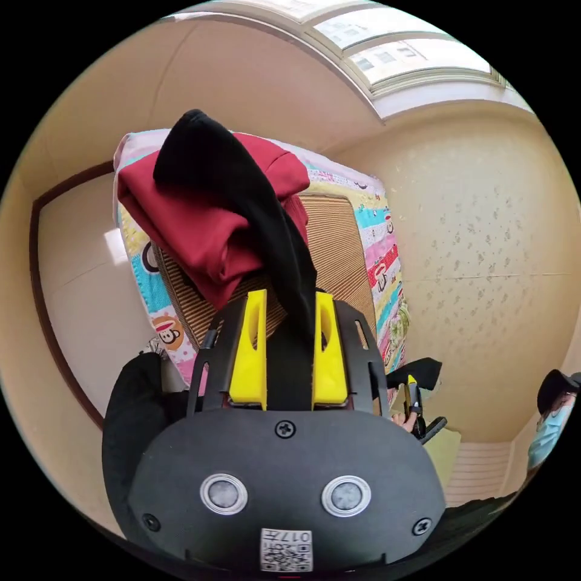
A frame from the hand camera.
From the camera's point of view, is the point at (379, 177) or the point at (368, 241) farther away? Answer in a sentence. Seen from the camera, of the point at (368, 241) and the point at (379, 177) the further one is the point at (379, 177).
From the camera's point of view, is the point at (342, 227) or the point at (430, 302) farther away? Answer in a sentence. Seen from the camera, of the point at (430, 302) and the point at (342, 227) the further one is the point at (430, 302).
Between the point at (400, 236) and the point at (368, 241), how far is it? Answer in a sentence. The vector from the point at (368, 241) to the point at (400, 236) has a length of 66.0 centimeters.
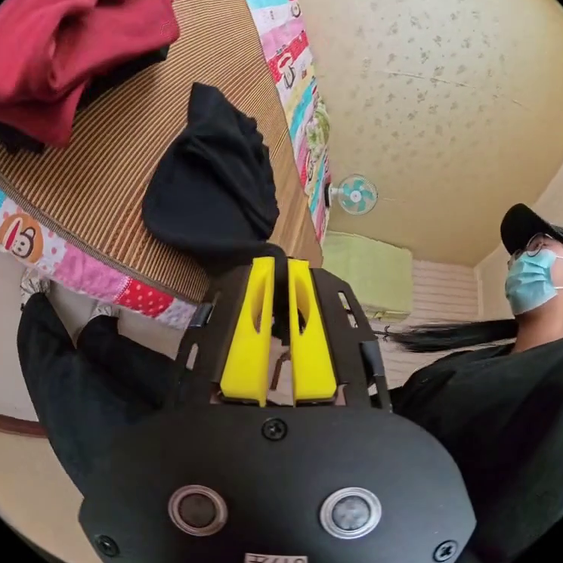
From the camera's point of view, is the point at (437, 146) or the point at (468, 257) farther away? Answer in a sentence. Seen from the camera, of the point at (468, 257) and the point at (437, 146) the further one is the point at (468, 257).
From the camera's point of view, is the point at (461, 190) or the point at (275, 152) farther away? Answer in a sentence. Seen from the camera, of the point at (275, 152) and the point at (461, 190) the further one is the point at (461, 190).
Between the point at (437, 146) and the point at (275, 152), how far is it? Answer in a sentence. The vector from the point at (275, 152) to the point at (437, 146) has a length of 145.7 centimeters.
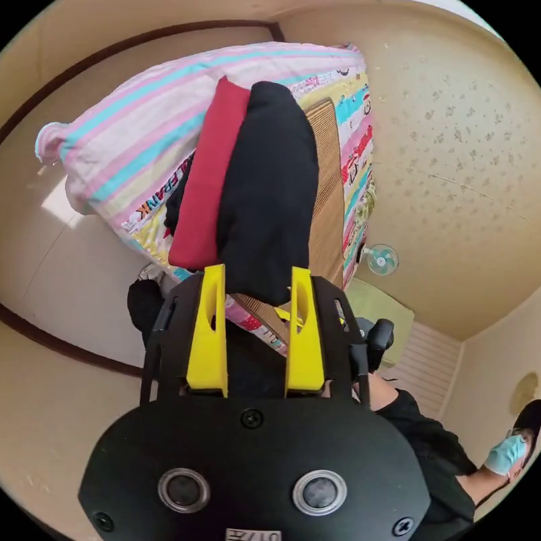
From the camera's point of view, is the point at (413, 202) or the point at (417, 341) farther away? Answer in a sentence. Seen from the camera, of the point at (417, 341) and the point at (413, 202) the further one is the point at (417, 341).
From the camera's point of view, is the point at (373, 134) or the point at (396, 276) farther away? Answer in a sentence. Seen from the camera, of the point at (396, 276) and the point at (373, 134) the further one is the point at (396, 276).
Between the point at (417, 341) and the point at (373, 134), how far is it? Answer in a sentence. The vector from the point at (373, 134) to the point at (417, 341) has a length of 303.7 centimeters.
